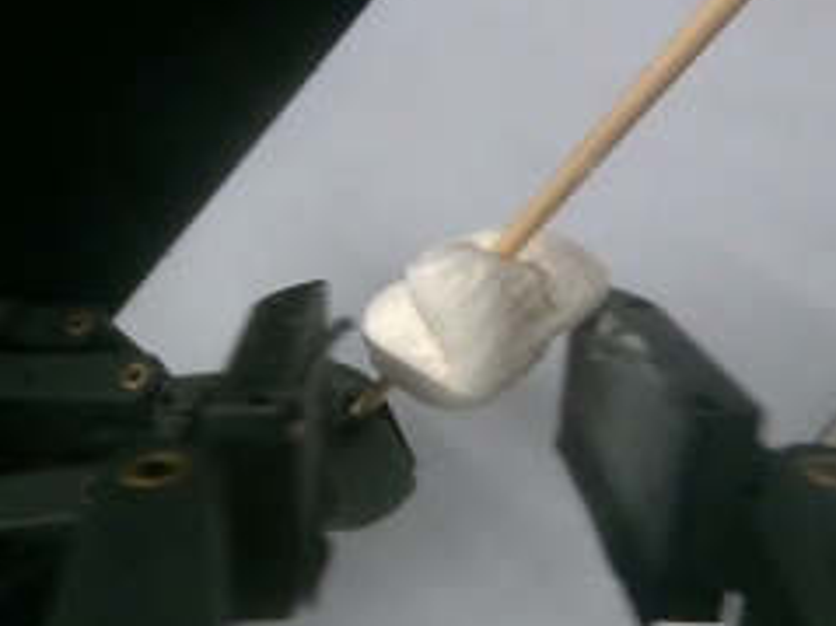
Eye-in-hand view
Input: Can you tell how far the white marshmallow @ <463, 319> is from the camera (centimetres)? No need to be exact.
Output: That's 9 cm.
Input: Would a 3 cm slot accommodate the white marshmallow @ <463, 319> widthwise?
Output: Yes
